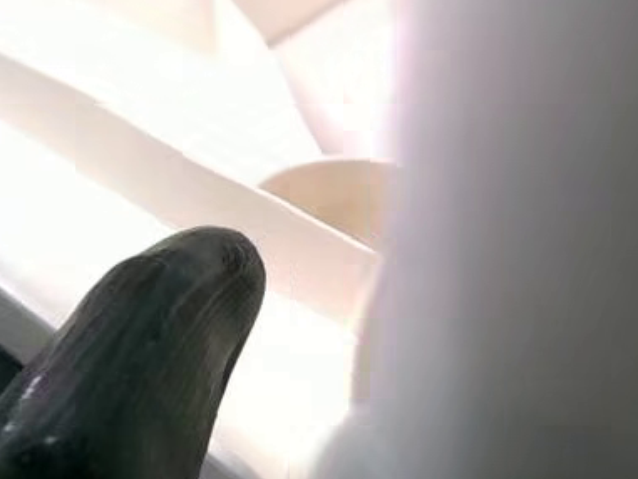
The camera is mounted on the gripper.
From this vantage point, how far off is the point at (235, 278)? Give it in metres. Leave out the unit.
0.087
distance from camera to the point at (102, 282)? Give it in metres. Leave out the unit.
0.106
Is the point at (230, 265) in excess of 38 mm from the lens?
yes
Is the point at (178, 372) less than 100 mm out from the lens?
yes
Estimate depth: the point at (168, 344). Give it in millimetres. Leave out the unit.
72
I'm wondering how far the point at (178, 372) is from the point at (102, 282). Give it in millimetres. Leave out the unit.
39
